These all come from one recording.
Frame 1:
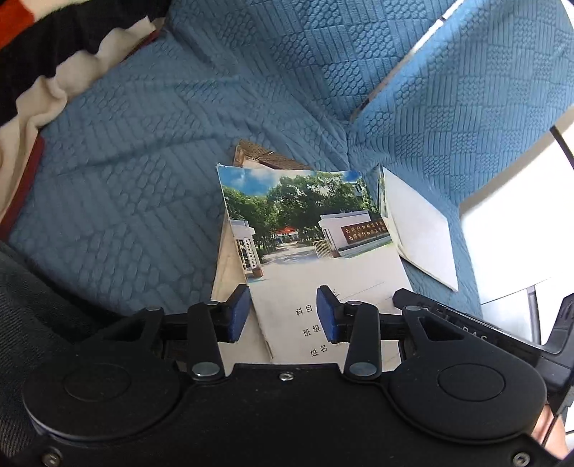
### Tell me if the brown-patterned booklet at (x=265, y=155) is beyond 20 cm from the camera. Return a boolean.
True

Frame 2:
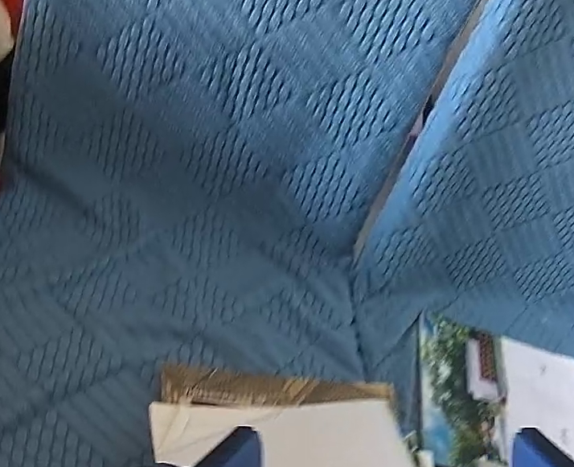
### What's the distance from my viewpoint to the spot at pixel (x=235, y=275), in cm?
That's 54.4 cm.

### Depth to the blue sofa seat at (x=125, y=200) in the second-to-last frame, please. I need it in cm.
It's about 20.0 cm away.

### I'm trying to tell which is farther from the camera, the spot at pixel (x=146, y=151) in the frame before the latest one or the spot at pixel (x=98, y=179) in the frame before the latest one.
My answer is the spot at pixel (x=146, y=151) in the frame before the latest one.

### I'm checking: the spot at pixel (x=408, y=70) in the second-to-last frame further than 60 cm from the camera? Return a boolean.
False

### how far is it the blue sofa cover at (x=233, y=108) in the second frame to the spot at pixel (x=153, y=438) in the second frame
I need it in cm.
Somewhere around 28.8 cm.

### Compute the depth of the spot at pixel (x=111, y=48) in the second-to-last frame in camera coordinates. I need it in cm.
It's roughly 22.9 cm from the lens.

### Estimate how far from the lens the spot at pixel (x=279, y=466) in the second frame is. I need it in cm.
Maybe 36.5 cm.

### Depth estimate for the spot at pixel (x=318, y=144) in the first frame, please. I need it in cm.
I'd estimate 37.0 cm.

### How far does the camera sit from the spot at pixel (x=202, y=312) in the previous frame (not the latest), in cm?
About 9.1 cm.

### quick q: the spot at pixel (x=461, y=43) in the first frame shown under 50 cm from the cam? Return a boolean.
True

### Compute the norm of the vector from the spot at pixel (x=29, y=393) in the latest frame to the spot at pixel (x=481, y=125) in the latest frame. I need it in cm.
The distance is about 41.6 cm.

